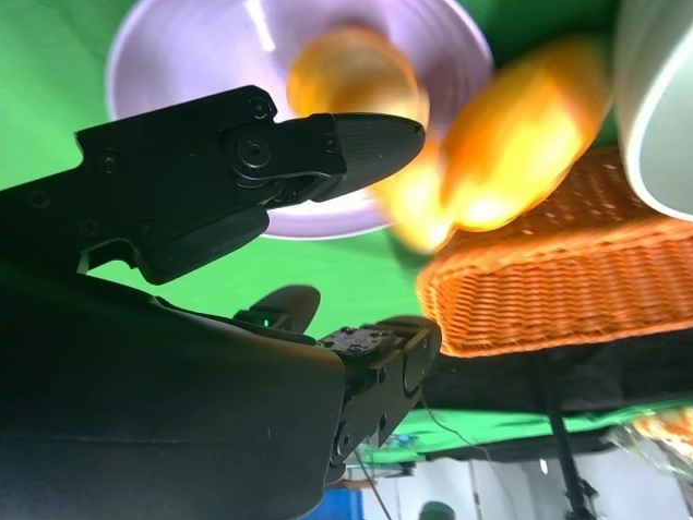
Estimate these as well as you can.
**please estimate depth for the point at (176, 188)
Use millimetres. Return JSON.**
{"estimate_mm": 74}

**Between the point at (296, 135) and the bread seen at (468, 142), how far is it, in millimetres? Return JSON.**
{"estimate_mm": 131}

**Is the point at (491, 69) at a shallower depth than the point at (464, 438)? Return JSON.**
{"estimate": true}

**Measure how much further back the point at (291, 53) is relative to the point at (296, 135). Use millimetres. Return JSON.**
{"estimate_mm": 114}

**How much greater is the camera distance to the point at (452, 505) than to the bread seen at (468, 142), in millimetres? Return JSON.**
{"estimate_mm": 1227}

